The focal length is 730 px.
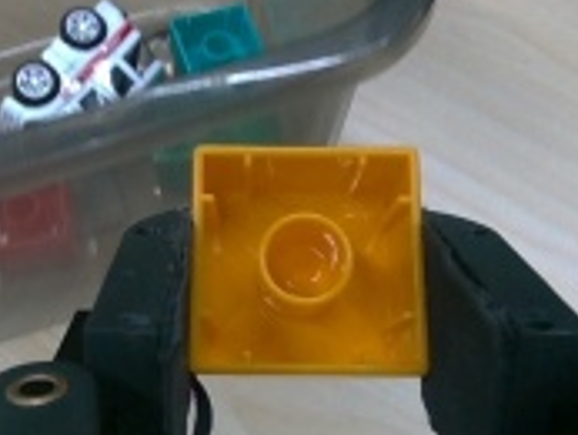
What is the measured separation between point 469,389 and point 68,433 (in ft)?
0.14

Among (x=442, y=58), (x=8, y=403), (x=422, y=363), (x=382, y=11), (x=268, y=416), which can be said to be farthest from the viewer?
(x=442, y=58)

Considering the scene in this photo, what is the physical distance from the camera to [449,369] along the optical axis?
3.49 inches

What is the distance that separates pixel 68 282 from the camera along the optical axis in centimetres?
22.1

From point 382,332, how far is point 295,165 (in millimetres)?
27

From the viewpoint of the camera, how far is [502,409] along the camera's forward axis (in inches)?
2.99

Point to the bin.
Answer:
[41,195]

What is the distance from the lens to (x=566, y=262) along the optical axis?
0.902 feet

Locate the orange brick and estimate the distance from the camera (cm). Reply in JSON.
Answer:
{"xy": [305, 266], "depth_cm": 10.5}

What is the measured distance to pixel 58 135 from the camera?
14.1cm

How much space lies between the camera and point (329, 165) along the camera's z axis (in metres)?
0.11

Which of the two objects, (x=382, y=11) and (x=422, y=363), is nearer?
(x=422, y=363)

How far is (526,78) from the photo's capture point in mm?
313

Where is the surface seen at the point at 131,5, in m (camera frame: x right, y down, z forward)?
(-0.072, -0.096, 0.326)

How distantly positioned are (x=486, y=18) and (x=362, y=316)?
258 mm

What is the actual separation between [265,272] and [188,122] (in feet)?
0.20

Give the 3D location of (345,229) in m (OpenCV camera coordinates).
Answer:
(0.008, 0.002, 0.110)

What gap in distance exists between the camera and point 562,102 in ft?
1.01
